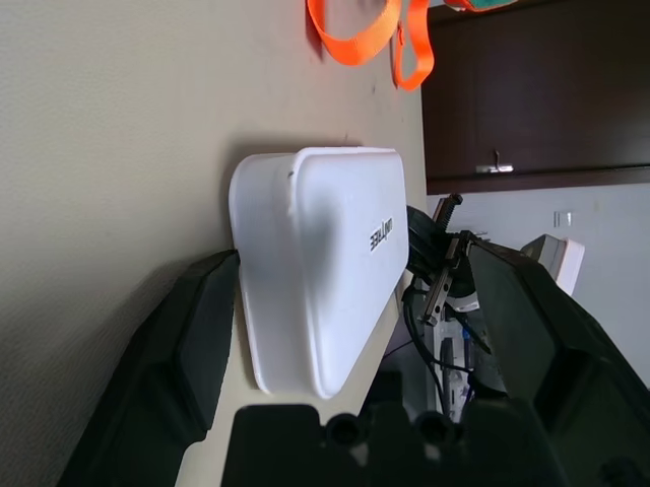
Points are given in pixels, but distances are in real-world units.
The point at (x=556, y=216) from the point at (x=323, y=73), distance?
around 2028 mm
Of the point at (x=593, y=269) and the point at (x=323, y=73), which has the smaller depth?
the point at (x=323, y=73)
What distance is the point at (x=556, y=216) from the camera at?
around 1925 mm
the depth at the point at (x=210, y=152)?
around 128 mm
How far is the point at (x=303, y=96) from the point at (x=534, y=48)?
around 2021 mm
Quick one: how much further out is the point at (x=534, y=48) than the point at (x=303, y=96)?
around 1589 mm
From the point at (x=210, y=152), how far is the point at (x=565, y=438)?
around 118 mm
